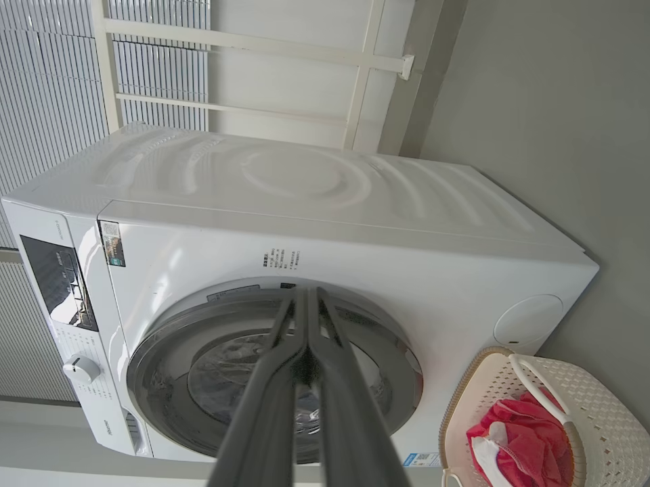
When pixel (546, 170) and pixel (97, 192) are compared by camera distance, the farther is pixel (546, 170).
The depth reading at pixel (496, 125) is 29 in.
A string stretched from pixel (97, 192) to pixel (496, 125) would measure 30 in.
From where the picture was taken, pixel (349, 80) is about 45 in away.
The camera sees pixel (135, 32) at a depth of 38 in.
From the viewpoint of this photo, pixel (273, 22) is 41 in away.
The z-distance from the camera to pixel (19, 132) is 45 in.
